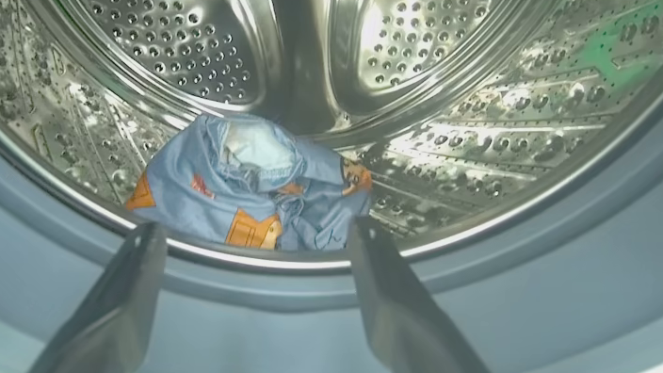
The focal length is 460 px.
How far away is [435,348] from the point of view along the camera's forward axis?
78 mm

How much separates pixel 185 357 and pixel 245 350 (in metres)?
0.024

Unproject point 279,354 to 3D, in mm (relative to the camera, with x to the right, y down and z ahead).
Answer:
(-21, 67, 192)

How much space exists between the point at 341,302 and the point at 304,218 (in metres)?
0.106

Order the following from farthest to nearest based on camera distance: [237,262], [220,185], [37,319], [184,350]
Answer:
[220,185], [237,262], [184,350], [37,319]

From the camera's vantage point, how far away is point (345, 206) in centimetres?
32.3

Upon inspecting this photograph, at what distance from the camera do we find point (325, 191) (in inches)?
12.77

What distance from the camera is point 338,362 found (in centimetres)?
19.4

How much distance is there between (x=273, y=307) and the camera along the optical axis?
20.9 cm

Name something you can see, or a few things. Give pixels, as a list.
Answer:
- perforated steel drum (119, 8)

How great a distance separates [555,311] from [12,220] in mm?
202

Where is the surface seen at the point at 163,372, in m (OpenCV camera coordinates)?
(-0.062, 0.069, 0.171)

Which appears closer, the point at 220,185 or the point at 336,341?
the point at 336,341

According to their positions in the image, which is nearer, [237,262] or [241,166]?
[237,262]

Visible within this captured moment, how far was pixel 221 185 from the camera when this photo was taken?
11.90 inches

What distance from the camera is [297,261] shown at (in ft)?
0.767

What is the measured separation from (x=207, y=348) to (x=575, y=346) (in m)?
0.133

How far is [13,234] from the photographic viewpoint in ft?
0.506
